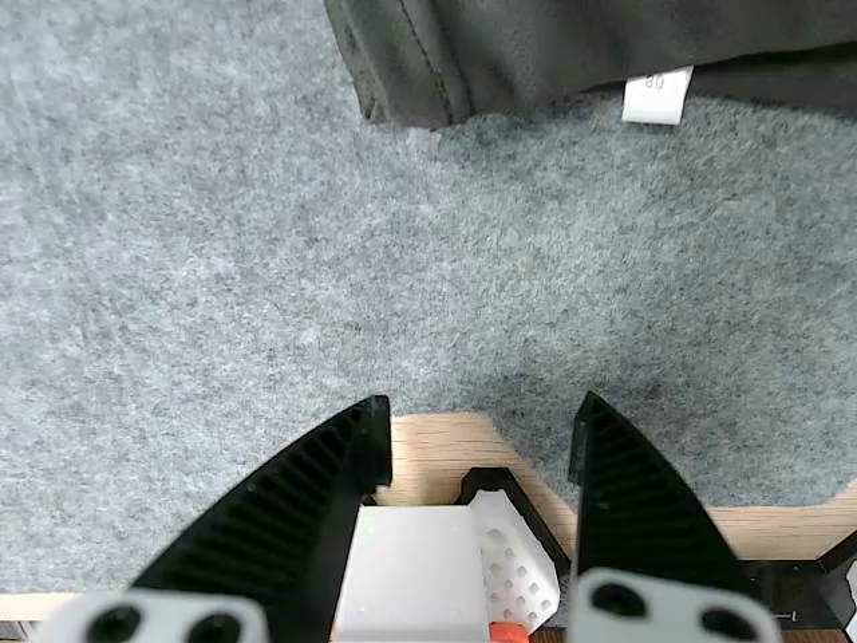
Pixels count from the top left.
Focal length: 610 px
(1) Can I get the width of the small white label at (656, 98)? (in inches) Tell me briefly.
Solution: Something like 0.6 inches.
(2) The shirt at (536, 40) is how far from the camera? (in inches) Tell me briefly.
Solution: Roughly 5.8 inches.
